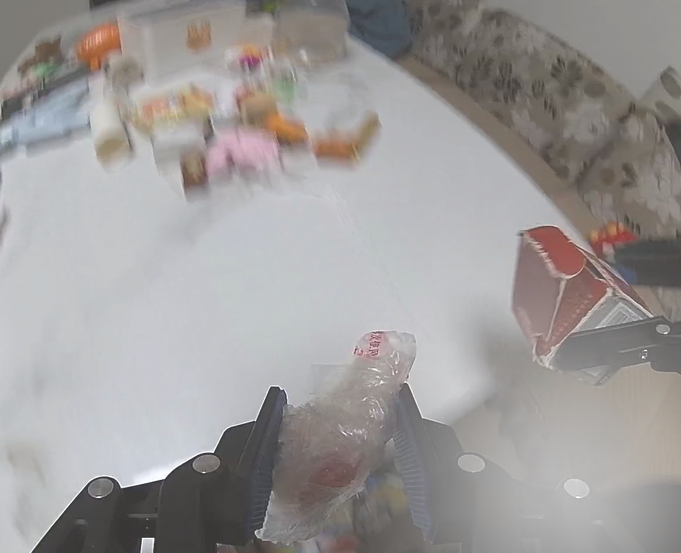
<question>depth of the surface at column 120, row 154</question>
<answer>around 31.2cm</answer>
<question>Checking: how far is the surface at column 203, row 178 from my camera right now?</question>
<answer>around 30.4cm</answer>
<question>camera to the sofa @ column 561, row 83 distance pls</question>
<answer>around 103.5cm</answer>
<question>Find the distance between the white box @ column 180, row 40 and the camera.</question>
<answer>around 39.8cm</answer>
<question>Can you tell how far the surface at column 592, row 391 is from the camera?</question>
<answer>around 66.5cm</answer>
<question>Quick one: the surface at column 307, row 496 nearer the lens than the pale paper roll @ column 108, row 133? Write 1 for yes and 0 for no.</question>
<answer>1</answer>
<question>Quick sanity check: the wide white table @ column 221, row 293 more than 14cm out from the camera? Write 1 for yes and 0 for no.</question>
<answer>1</answer>
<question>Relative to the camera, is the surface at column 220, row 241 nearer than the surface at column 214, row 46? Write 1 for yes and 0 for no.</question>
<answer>1</answer>
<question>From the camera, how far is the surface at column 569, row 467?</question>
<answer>around 71.8cm</answer>
